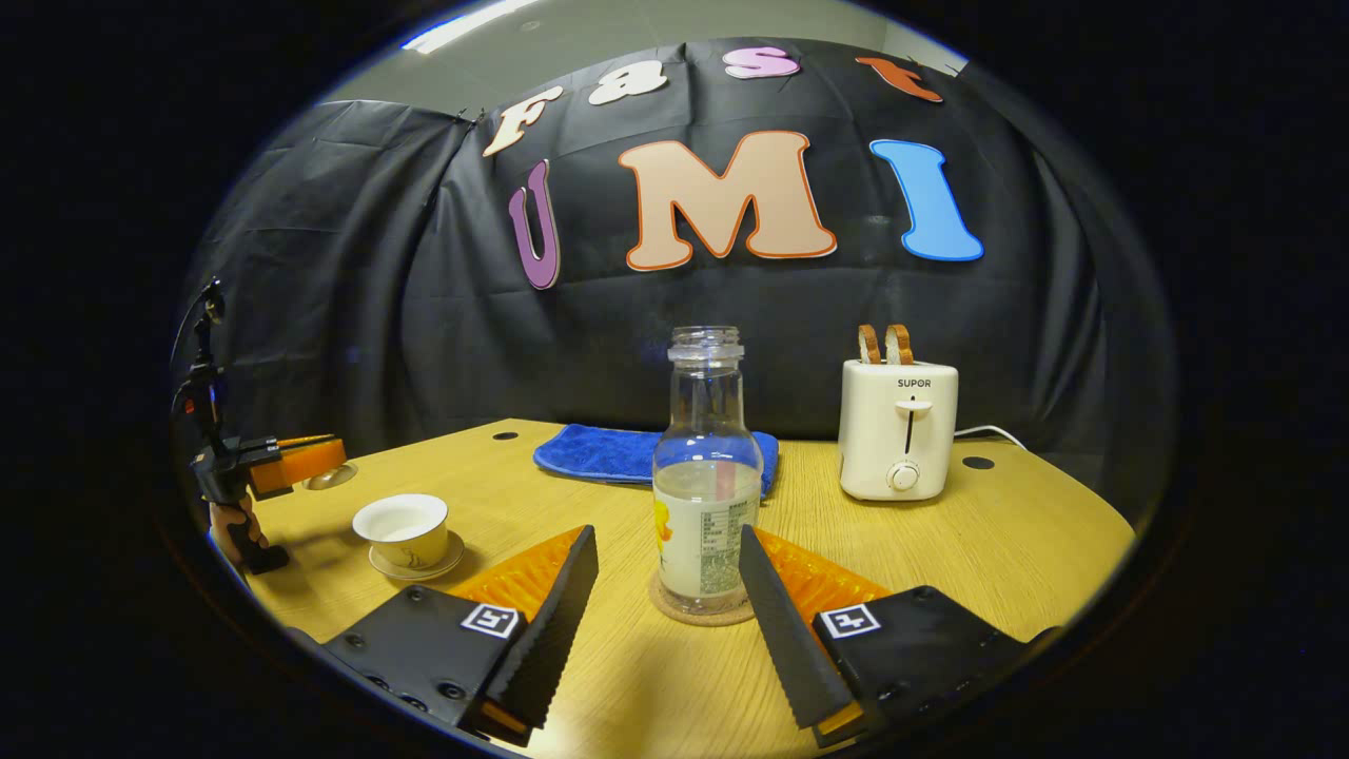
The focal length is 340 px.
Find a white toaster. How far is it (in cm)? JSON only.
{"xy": [897, 417], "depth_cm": 27.7}
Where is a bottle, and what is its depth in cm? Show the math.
Location: (709, 456)
Edges: (653, 470), (762, 470)
Span in pixels = 762 - 653 = 109 px
True span ~ 5.5 cm
Depth = focal length * true span / span in pixels = 340 * 5.5 / 109 = 17.2 cm
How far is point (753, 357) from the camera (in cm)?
54.6
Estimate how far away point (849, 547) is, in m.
0.233
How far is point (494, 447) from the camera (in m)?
0.566
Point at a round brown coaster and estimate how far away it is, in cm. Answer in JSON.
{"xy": [704, 620], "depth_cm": 16.5}
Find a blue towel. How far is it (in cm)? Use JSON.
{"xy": [597, 454], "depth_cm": 44.9}
